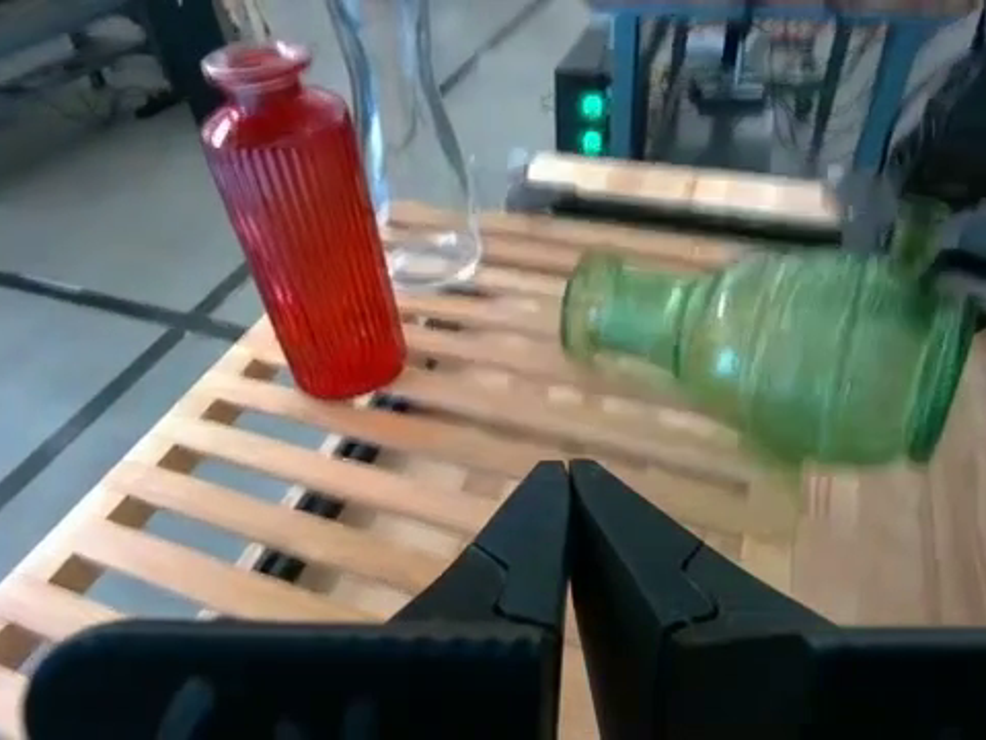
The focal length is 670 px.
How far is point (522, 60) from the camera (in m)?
3.40
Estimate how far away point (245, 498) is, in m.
0.25
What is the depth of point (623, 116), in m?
1.67
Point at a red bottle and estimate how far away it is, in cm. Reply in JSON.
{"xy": [276, 136], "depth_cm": 21.2}
